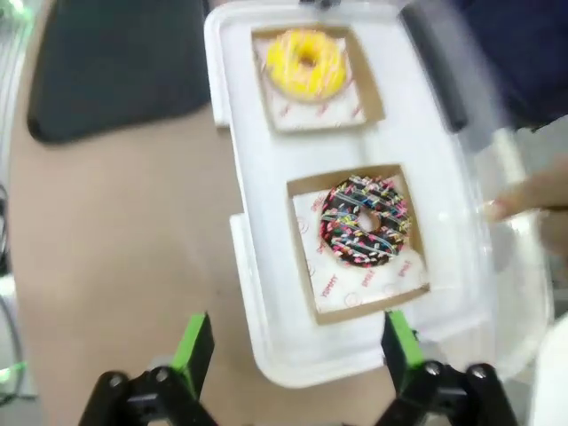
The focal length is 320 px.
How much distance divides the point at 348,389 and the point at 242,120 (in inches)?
11.86

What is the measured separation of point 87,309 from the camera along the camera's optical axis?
30.7 cm

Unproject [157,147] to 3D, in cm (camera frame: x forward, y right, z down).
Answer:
(32.9, -13.2, -8.2)

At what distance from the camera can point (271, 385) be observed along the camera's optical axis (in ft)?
0.98

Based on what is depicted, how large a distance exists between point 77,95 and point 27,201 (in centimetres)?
15.3

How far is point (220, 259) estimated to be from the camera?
313 millimetres

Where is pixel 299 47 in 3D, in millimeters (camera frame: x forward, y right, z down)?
(324, 23, -195)

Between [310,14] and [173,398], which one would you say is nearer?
[173,398]

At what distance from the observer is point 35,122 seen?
33.9cm

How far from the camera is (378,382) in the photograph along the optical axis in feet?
0.98

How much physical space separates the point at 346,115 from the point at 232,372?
0.29m

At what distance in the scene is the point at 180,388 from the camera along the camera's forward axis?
8.6 centimetres

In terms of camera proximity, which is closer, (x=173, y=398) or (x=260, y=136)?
(x=173, y=398)

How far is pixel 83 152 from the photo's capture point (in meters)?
0.33

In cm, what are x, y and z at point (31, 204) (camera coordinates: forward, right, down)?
(32.4, -31.2, -2.3)

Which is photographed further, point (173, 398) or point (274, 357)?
point (274, 357)

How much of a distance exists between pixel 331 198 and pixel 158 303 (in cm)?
20.1

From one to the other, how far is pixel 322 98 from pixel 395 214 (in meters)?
0.14

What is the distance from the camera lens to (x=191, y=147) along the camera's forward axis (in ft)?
1.08

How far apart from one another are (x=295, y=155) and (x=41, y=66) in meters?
0.42

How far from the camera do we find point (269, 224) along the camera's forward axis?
316 millimetres
